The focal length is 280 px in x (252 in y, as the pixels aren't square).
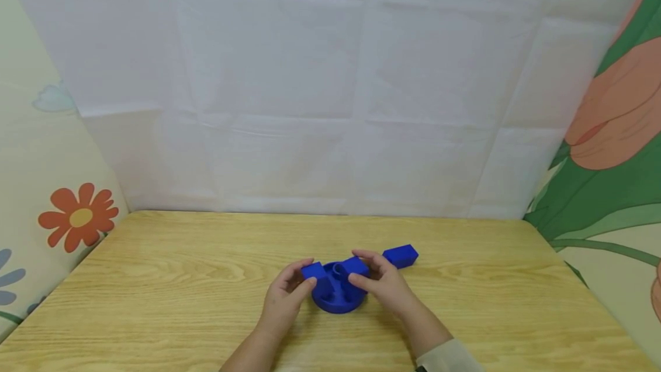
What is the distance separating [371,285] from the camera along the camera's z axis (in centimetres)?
44.3

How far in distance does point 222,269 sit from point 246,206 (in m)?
0.180

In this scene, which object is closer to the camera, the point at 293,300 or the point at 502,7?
the point at 293,300

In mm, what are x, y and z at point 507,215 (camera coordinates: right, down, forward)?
(467, 87, 724)

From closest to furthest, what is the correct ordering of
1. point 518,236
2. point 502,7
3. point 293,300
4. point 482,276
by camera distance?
point 293,300, point 502,7, point 482,276, point 518,236

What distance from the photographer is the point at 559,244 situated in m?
0.620

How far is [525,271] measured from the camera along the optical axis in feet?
1.903

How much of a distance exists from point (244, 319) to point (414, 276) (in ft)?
1.068

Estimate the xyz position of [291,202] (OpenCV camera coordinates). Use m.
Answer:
(-0.093, 0.043, 0.694)

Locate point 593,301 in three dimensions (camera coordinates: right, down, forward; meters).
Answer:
(0.514, 0.249, 0.523)

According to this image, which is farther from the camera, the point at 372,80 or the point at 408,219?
the point at 408,219

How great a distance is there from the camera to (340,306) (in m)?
0.495

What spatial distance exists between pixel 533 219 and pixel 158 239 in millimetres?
892

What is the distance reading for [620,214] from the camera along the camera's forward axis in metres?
0.489

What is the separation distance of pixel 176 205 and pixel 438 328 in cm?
63.0

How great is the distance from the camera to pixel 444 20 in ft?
1.568

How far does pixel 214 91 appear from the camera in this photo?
1.811 ft

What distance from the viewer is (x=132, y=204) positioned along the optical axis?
702 mm

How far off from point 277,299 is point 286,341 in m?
0.088

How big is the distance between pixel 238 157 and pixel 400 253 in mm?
408

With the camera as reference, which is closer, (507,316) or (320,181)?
(507,316)

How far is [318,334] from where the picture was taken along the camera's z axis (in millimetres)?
462

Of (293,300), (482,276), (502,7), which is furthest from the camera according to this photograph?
(482,276)
